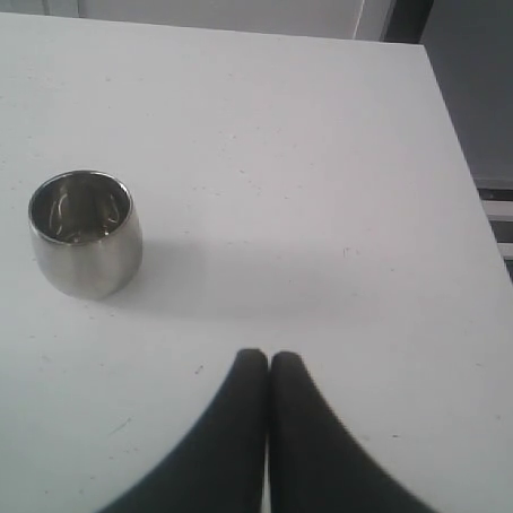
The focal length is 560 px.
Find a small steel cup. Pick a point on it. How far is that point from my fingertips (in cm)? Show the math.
Where the fingertips would meet: at (267, 395), depth ≈ 12.0 cm
Small steel cup: at (81, 211), depth ≈ 41.5 cm
Ahead = object depth − fingertip depth = 41.5 − 12.0 = 29.5 cm
Right of the fingertips ≈ -13.9 cm
Down from the fingertips ≈ -5.9 cm
Distance = √(ahead² + right² + down²) = √(29.5² + (-13.9)² + (-5.9)²) = 33.1 cm
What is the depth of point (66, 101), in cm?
55.5
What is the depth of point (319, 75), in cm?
62.2
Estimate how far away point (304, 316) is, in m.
0.430
